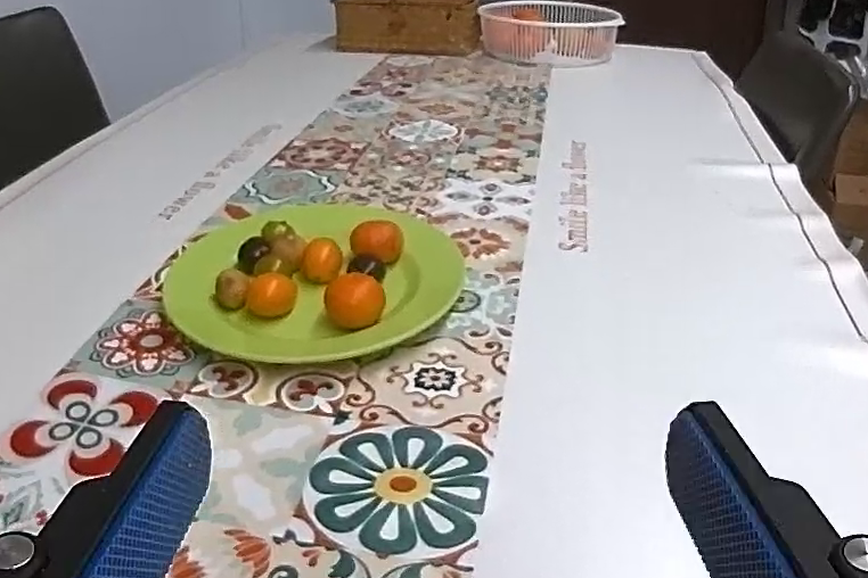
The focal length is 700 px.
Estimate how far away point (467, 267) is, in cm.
55.1
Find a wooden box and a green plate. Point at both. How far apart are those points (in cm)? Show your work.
Wooden box: at (431, 23), depth ~ 122.3 cm
Green plate: at (425, 280), depth ~ 51.0 cm
Difference in the image plane ~ 38.7 cm
Depth difference = 122.3 - 51.0 = 71.3 cm
Total distance = sqrt(difference in the image plane**2 + depth difference**2) = sqrt(38.7**2 + 71.3**2) = 81.1 cm
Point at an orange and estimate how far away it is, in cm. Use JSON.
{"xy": [355, 300], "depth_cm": 45.1}
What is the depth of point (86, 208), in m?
0.660
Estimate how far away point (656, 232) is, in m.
0.605
